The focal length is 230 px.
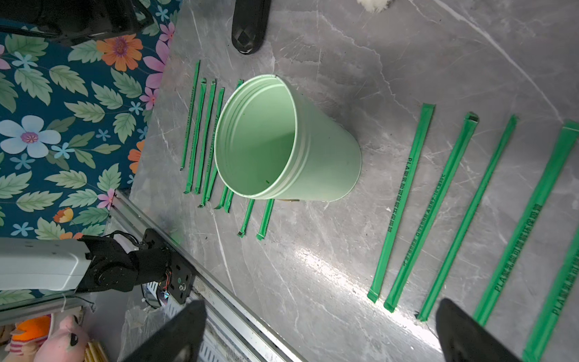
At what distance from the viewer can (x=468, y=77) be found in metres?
0.245

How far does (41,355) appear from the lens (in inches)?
25.67

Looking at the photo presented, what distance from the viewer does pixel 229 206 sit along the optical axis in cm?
45.3

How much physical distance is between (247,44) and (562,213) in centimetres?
47.7

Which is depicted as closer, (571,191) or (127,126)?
(571,191)

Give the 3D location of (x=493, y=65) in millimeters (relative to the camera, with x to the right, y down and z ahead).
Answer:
(224, -119, 233)

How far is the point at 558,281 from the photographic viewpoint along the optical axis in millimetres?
188

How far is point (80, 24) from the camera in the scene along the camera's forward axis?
12.69 inches

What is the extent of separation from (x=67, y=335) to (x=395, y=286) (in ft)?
2.747

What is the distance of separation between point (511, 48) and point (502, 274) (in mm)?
222

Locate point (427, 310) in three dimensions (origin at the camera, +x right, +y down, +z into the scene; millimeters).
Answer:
(155, 135, 246)

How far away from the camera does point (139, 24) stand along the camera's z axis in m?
0.365

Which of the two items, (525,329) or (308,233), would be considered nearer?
(525,329)

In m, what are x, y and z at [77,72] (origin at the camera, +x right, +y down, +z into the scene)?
(-0.488, -0.236, 0.599)

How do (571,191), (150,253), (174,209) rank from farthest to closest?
(174,209), (150,253), (571,191)

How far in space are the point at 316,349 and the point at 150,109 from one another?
2.380 ft

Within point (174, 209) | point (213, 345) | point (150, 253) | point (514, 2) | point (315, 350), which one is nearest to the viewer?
point (514, 2)

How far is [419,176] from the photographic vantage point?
0.266m

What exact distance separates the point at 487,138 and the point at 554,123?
0.055 m

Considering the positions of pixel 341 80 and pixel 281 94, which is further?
pixel 341 80

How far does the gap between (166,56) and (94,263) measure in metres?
0.545

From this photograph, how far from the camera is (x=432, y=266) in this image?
0.249 metres

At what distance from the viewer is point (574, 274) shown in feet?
0.598
